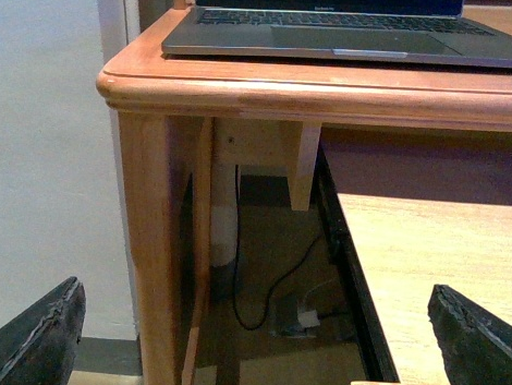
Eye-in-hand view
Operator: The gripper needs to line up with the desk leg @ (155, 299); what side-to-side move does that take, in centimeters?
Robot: For the desk leg @ (155, 299): 6.8 centimeters left.
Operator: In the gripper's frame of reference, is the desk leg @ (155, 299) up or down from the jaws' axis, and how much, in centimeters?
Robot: It's 21.6 centimeters down.
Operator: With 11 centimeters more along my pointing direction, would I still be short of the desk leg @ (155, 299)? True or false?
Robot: true
